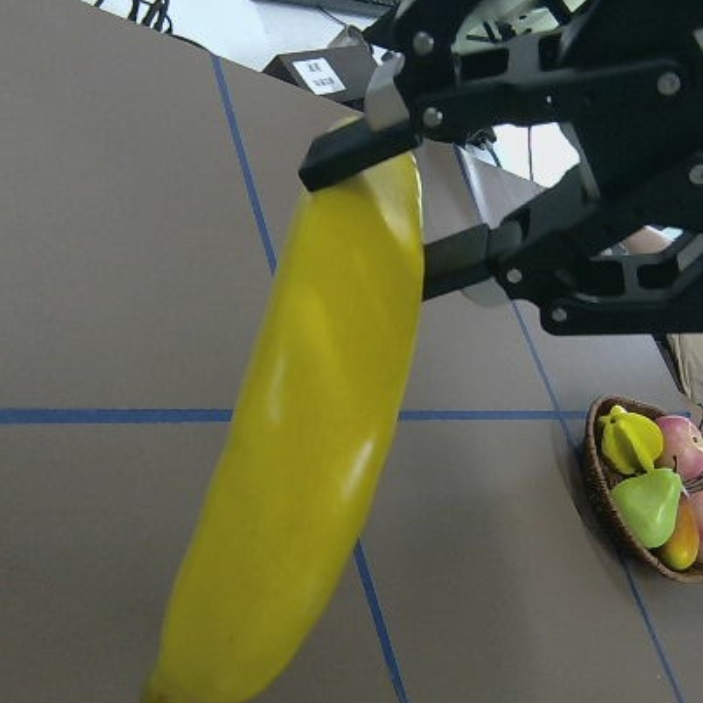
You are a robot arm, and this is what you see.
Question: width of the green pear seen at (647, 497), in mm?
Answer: Roughly 67 millimetres.

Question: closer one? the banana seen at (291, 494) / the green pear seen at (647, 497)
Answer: The banana is nearer the lens.

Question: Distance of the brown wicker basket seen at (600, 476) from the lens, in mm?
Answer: Looks like 880 millimetres.

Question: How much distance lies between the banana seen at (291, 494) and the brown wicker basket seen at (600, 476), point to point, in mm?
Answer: It comes to 736 millimetres.

